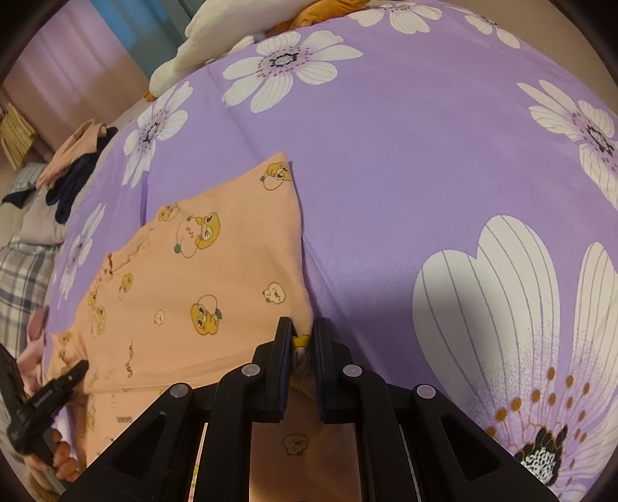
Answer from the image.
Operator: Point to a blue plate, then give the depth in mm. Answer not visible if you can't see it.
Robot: not visible
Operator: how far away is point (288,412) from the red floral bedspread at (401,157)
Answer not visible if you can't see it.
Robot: not visible
